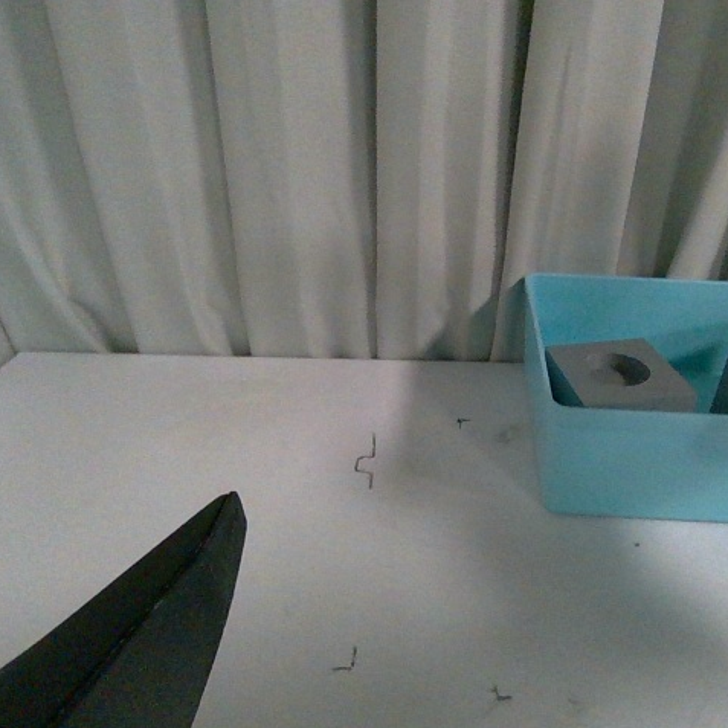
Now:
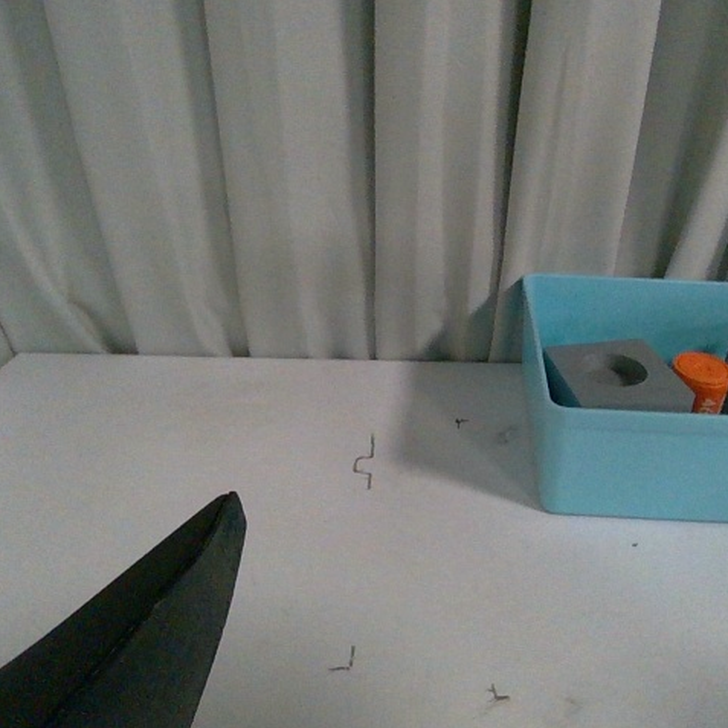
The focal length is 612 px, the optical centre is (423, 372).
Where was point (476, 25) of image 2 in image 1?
[479, 24]
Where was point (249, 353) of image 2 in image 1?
[250, 352]
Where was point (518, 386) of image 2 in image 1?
[519, 386]
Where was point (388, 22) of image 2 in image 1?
[391, 21]
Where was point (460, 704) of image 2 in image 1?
[462, 704]
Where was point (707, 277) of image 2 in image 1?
[709, 276]
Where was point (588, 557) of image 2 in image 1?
[590, 558]
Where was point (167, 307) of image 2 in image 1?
[167, 306]
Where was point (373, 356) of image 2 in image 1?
[374, 355]
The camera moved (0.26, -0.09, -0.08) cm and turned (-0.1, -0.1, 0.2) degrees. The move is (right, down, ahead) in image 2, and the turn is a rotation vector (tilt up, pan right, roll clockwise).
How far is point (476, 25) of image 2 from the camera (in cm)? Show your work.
Same point in image 1: (479, 24)
Lens distortion: small
Corrected for the turn = (479, 24) rotated by (0.1, 0.1, -0.2) degrees = (479, 22)
Shift in x = 479 − 476 = 3 px, too small to triangulate
Depth by eye ≈ 47.8 cm
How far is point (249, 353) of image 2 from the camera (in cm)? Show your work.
Same point in image 1: (250, 352)
Lens distortion: small
Corrected for the turn = (250, 352) rotated by (0.1, 0.1, -0.2) degrees = (251, 352)
Shift in x = 251 − 249 = 2 px, too small to triangulate
Depth by eye ≈ 65.4 cm
